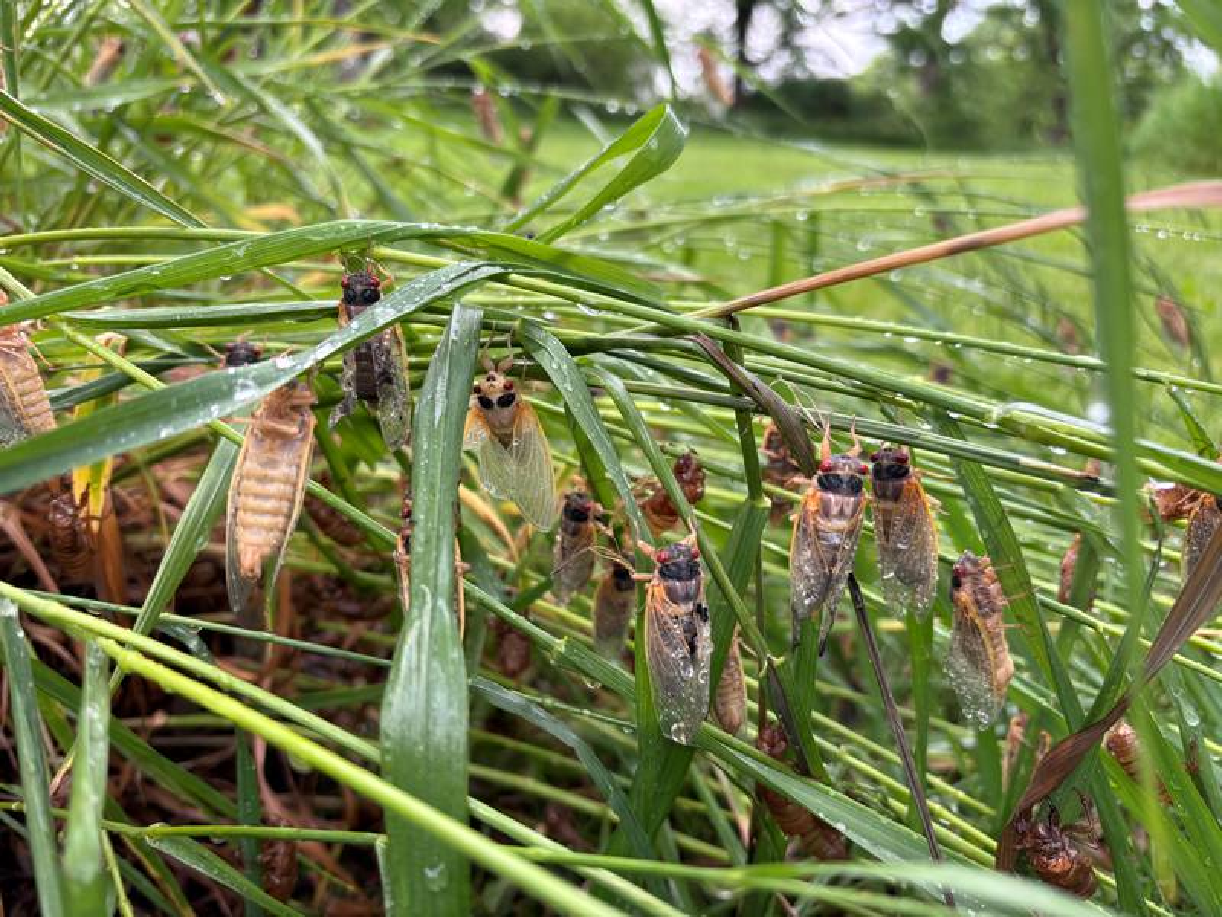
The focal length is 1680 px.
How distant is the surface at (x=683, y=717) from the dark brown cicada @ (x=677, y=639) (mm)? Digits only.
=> 14
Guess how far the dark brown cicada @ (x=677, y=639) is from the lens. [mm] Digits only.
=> 296
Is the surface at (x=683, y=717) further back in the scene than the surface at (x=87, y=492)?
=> No.
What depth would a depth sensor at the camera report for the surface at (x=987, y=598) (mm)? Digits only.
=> 335
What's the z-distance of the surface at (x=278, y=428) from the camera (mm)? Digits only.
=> 295
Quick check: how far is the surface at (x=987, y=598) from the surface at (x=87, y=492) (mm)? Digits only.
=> 191
